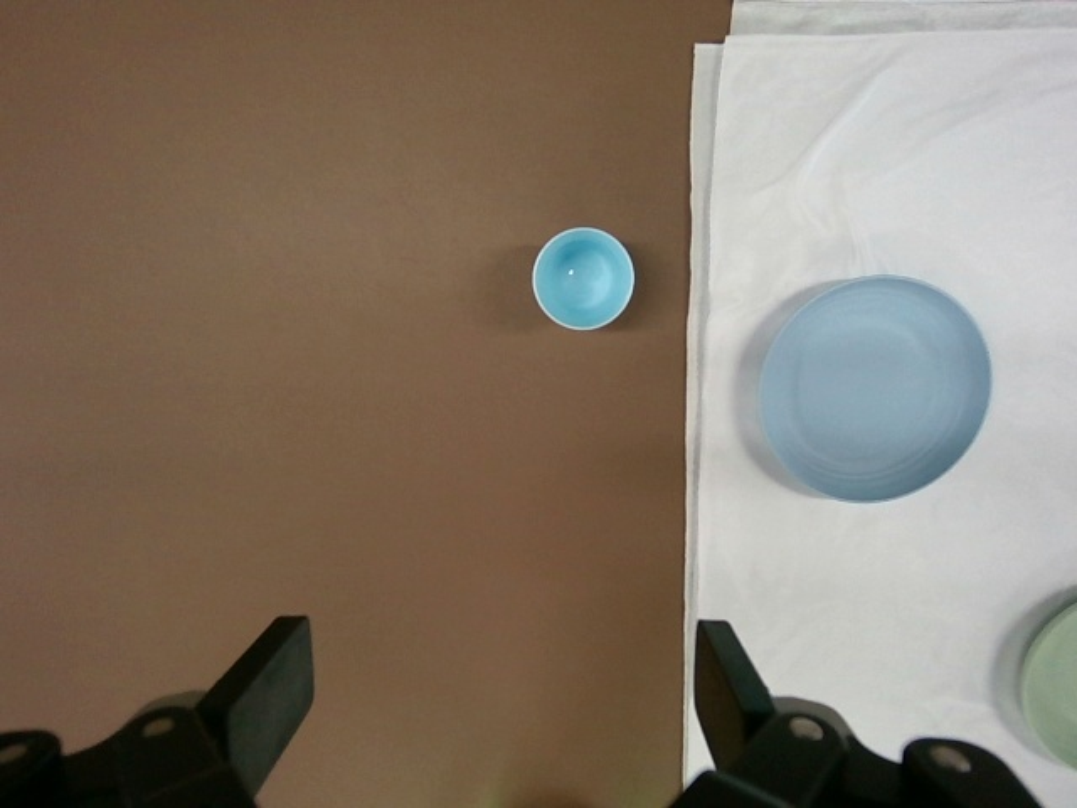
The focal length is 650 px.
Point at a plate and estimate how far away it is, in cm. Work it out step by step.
Pixel: (874, 386)
Endpoints: (756, 388), (990, 388)
Span in the image = 990 − 756 = 234 px
True span ≈ 20.2 cm
Distance = focal length × true span / span in the image = 650 × 20.2 / 234 = 56.1 cm
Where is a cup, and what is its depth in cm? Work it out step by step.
Pixel: (584, 278)
Endpoints: (583, 228), (583, 330)
Span in the image = 330 − 228 = 102 px
True span ≈ 8.4 cm
Distance = focal length × true span / span in the image = 650 × 8.4 / 102 = 53.5 cm
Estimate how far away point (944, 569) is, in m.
0.611
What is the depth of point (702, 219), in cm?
56.3
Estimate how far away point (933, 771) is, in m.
0.093
